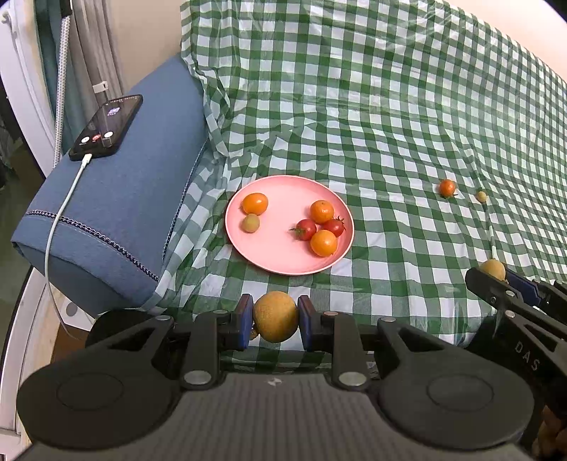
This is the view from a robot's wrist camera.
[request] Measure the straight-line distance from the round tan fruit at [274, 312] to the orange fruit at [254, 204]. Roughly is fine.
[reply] 0.30m
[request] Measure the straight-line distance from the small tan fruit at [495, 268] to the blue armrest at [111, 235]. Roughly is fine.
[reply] 0.34m
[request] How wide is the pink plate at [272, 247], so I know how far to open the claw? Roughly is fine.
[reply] 0.20m
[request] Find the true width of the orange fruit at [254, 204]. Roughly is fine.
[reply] 0.04m
